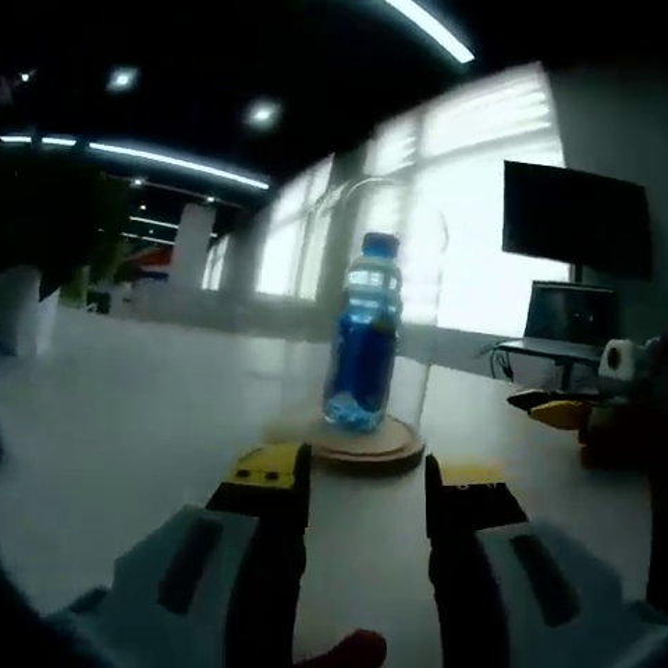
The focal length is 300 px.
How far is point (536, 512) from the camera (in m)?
0.183
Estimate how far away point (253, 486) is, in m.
0.080
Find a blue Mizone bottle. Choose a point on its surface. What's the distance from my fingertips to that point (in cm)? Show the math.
Where the fingertips would meet: pixel (372, 438), depth ~ 12.4 cm
Blue Mizone bottle: pixel (363, 347), depth ~ 29.4 cm
Forward = object depth - fingertip depth = 29.4 - 12.4 = 17.0 cm
Right of the fingertips ~ -1.2 cm
Down from the fingertips ~ -2.8 cm
Distance = sqrt(forward**2 + right**2 + down**2) = sqrt(17.0**2 + (-1.2)**2 + (-2.8)**2) = 17.3 cm
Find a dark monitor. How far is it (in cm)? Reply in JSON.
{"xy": [571, 216], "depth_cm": 83.4}
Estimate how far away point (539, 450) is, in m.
0.334
